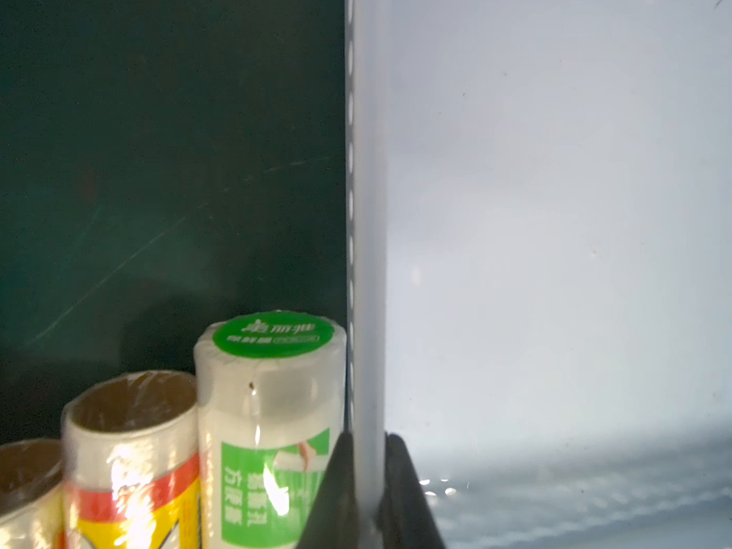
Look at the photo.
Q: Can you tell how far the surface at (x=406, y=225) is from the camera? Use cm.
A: 14 cm
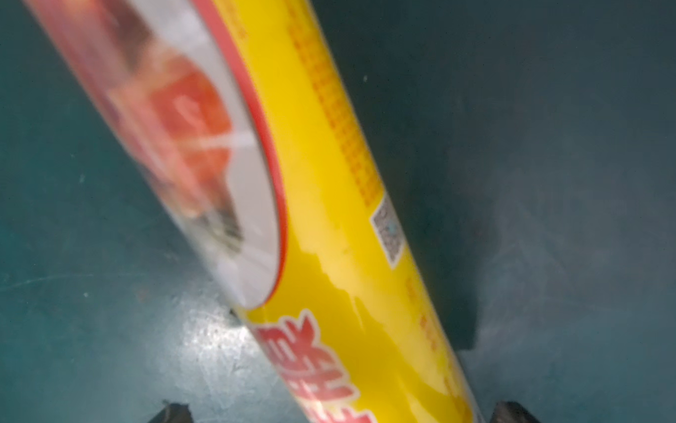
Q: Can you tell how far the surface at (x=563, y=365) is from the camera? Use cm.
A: 11 cm
